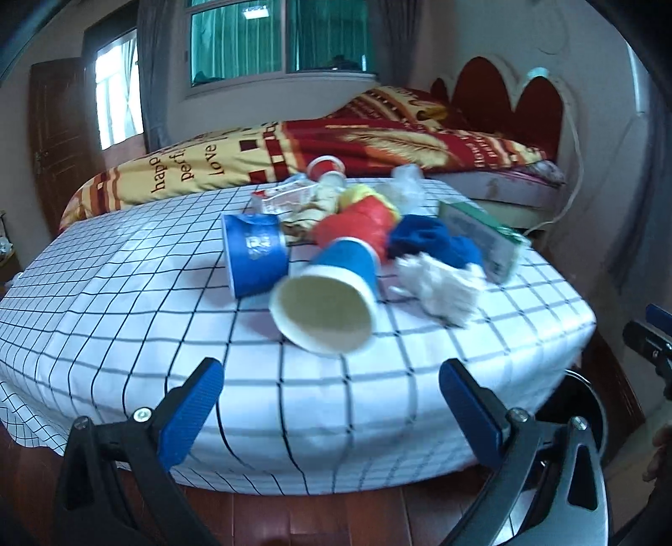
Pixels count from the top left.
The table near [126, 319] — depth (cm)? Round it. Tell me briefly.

The depth of the table near [126, 319] is 21 centimetres.

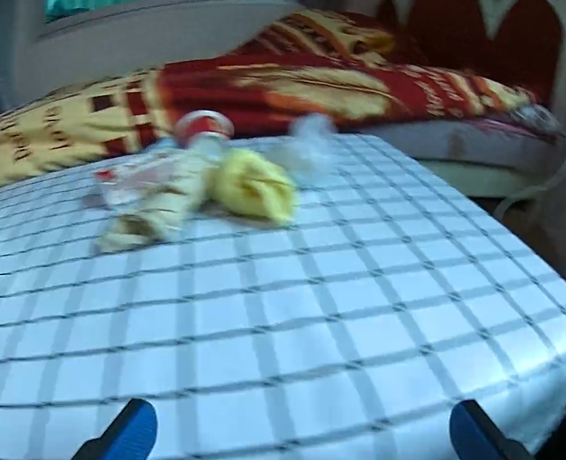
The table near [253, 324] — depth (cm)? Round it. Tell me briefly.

The depth of the table near [253, 324] is 21 centimetres.

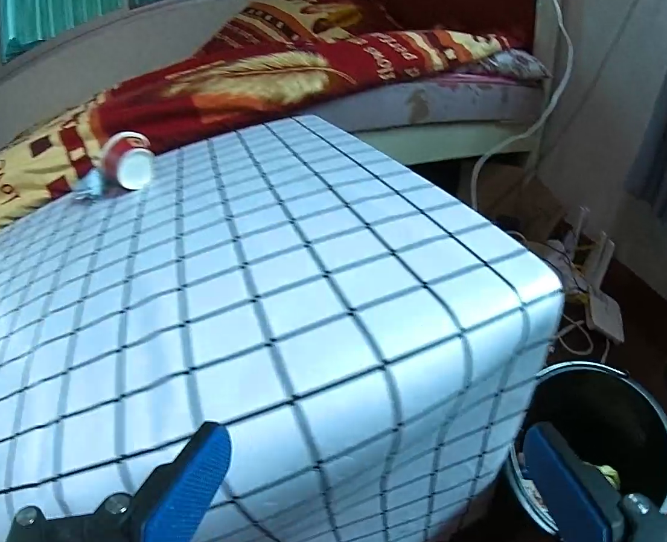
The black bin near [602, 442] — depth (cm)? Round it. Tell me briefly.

The depth of the black bin near [602, 442] is 38 centimetres.

